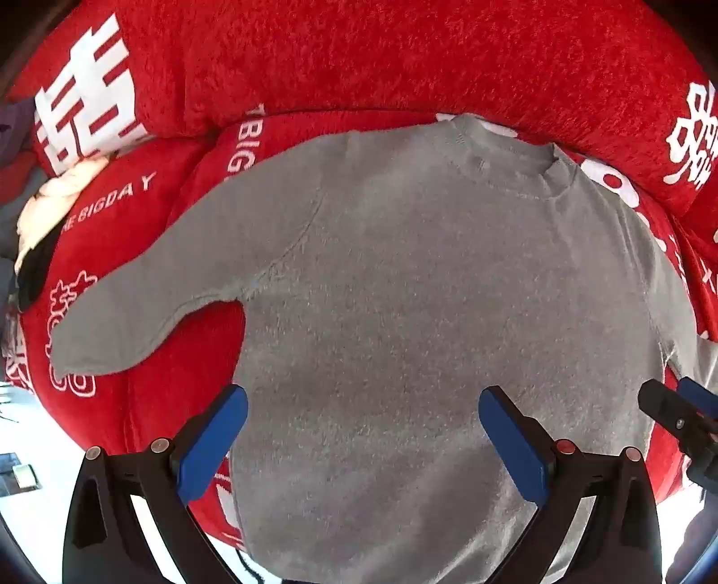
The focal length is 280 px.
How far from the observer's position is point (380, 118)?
0.244 m

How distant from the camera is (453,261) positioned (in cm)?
19.0

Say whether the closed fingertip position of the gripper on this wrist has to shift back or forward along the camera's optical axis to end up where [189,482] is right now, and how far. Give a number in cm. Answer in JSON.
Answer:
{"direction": "back", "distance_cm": 7.5}

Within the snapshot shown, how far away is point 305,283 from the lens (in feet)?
0.615

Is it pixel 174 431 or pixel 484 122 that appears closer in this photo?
pixel 174 431

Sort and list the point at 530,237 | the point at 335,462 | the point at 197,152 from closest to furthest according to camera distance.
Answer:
1. the point at 335,462
2. the point at 530,237
3. the point at 197,152

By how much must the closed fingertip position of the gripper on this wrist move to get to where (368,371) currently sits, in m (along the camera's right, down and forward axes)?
(0.005, 0.007, 0.040)

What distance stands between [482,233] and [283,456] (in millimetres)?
215

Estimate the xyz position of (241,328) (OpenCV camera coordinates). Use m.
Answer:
(-0.089, 0.017, 0.193)

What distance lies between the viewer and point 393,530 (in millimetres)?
142

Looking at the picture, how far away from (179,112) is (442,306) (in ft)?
1.238

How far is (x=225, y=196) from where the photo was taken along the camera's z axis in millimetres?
223

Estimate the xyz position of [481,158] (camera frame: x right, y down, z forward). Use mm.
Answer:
(115, -139, 219)

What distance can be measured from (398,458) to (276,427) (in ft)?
0.263

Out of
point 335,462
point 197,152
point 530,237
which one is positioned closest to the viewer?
point 335,462

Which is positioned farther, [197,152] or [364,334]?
[197,152]

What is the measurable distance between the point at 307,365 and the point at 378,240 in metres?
0.101

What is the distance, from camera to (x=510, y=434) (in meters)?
0.076

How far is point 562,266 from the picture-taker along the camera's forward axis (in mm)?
186

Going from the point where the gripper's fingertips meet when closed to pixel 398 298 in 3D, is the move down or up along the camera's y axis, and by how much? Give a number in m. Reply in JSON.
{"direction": "up", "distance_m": 0.039}

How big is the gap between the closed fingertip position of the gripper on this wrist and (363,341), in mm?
48

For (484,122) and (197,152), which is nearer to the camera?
(484,122)

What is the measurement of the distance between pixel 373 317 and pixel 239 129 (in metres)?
0.284

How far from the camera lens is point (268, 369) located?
173mm

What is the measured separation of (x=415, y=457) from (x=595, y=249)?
0.243m

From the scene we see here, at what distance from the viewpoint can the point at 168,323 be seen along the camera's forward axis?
0.182 m

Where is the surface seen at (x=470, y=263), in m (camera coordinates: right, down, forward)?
(0.080, -0.030, 0.190)
